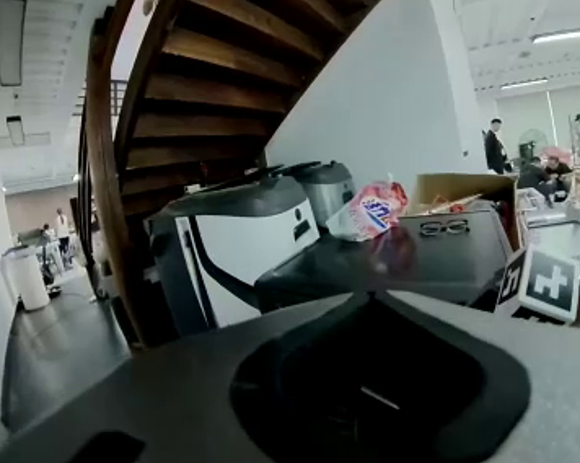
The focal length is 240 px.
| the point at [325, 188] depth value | 1.5 metres |
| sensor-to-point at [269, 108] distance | 1.9 metres |
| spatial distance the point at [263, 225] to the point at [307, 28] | 1.5 metres |
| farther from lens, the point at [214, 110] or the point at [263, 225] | The point at [214, 110] |
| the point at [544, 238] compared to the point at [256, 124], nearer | The point at [544, 238] |
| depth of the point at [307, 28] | 1.4 metres |
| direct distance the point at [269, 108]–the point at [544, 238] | 2.1 metres |
